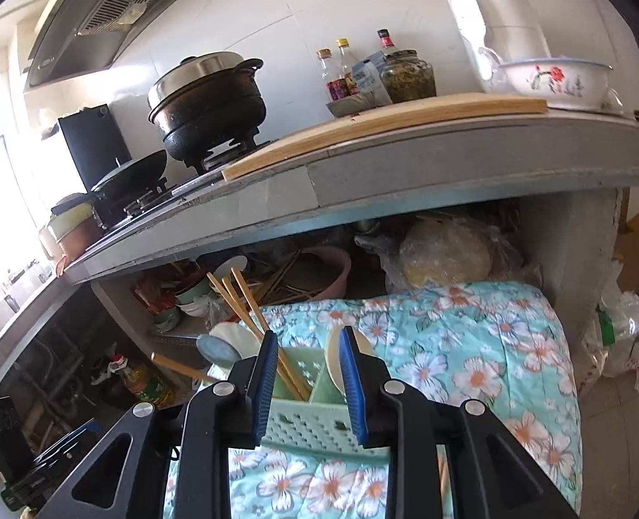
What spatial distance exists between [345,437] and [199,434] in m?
0.219

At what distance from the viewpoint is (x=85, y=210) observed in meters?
0.737

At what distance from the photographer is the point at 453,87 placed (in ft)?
2.005

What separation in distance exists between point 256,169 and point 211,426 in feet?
1.085

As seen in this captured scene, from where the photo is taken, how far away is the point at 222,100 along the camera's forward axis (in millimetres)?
481

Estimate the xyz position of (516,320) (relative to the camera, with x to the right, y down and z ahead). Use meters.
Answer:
(0.294, 0.087, 0.318)

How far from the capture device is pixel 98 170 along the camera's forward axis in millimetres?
853

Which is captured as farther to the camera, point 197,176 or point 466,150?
point 197,176

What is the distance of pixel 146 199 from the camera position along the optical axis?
0.584 meters

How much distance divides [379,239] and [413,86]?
379 millimetres

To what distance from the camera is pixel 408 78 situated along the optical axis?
0.472 m

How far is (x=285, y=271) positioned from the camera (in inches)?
28.58

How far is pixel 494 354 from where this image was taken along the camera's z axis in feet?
0.959

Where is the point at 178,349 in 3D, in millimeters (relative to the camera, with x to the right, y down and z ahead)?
(-636, 403, 1063)

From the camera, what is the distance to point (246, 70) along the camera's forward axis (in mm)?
494

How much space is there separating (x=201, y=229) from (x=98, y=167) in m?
0.975

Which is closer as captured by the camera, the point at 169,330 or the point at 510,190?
the point at 510,190

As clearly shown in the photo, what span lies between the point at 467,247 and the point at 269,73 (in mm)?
776

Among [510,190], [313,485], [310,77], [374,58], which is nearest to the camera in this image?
[313,485]

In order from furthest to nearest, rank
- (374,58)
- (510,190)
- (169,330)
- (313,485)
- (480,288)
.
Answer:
1. (169,330)
2. (374,58)
3. (480,288)
4. (510,190)
5. (313,485)

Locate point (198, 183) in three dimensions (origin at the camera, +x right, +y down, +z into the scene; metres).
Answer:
(-0.242, -0.155, 0.492)

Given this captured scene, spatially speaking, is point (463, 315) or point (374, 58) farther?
point (374, 58)

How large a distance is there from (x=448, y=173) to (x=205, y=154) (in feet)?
1.751
